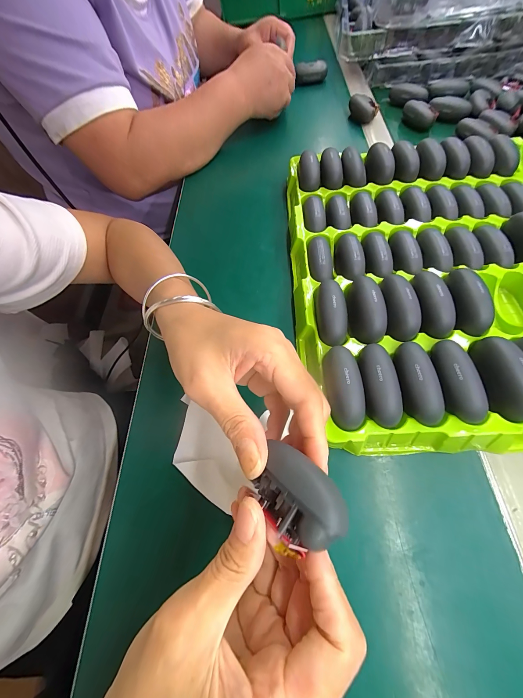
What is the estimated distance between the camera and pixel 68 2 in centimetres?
32.6

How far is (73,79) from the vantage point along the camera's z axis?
0.340m

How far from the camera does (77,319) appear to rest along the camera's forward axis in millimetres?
1449

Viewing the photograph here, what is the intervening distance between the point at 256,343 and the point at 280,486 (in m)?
0.074

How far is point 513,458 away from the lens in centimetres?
19.5

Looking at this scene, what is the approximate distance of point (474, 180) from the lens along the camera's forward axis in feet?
1.045

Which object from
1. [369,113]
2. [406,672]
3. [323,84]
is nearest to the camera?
[406,672]

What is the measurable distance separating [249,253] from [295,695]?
34.6cm

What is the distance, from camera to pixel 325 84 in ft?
1.771

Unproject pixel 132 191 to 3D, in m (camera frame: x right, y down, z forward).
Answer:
(-0.193, -0.239, 0.420)

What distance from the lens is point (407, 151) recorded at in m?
0.320

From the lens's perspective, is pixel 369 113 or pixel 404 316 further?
pixel 369 113

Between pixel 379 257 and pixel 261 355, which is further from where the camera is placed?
pixel 379 257

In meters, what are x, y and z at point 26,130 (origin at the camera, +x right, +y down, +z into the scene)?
(-0.384, -0.360, 0.466)

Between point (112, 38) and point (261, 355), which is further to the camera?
point (112, 38)

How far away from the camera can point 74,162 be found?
0.495 metres

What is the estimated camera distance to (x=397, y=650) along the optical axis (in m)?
0.159

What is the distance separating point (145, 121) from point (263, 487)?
491 mm

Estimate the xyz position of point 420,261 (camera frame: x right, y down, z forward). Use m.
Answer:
(0.164, -0.089, 0.263)

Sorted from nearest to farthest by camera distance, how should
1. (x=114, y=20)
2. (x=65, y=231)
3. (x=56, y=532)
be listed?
(x=65, y=231), (x=56, y=532), (x=114, y=20)

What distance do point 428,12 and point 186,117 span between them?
42.1 centimetres

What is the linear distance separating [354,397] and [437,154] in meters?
0.335

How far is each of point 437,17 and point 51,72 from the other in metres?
0.588
